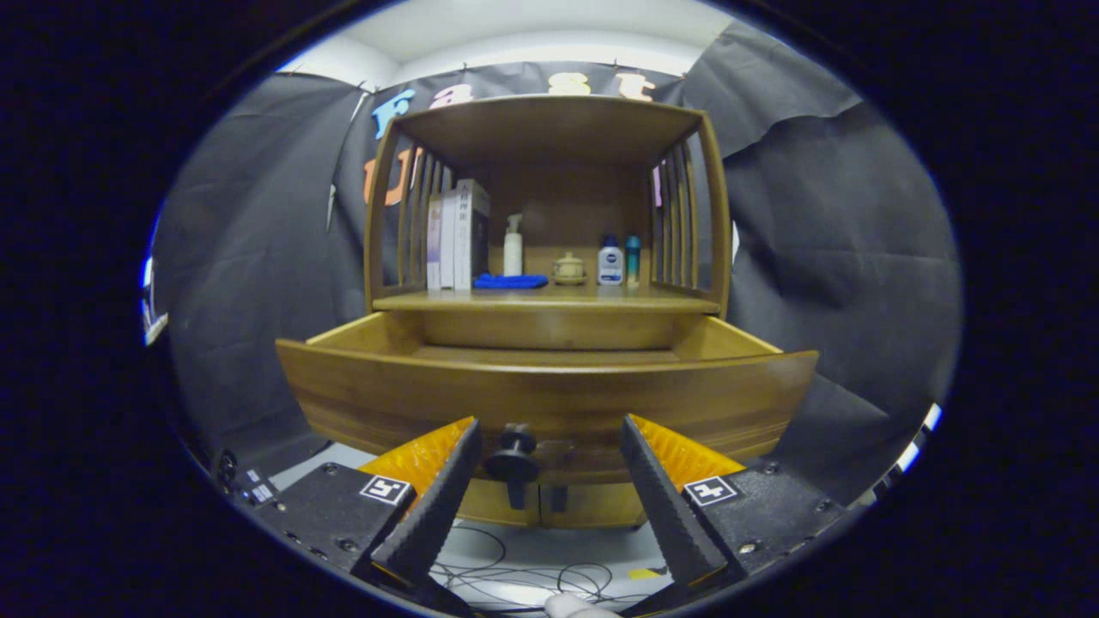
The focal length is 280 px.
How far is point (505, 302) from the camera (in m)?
0.365
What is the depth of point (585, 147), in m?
0.506
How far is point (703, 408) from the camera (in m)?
0.167
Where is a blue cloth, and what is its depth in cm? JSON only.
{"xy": [525, 281], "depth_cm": 56.7}
